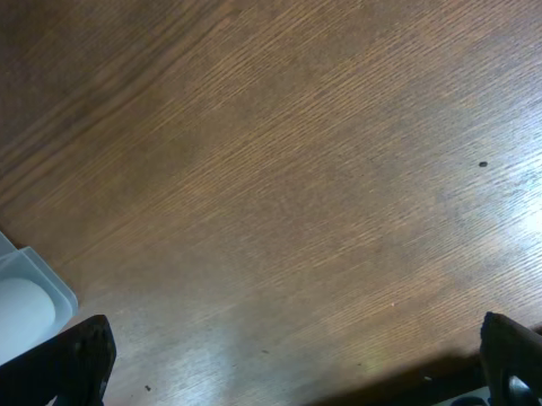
Along the optical axis, the spot at (346, 363) is offset behind the spot at (531, 19) by ten centimetres.
Of the spot at (228, 142) and the spot at (141, 265), the more remote from the camera is the spot at (141, 265).
In this image, the depth of the spot at (224, 229) is roughly twenty-nine centimetres.
From where the picture was taken, the spot at (93, 140) is about twenty-nine centimetres away.
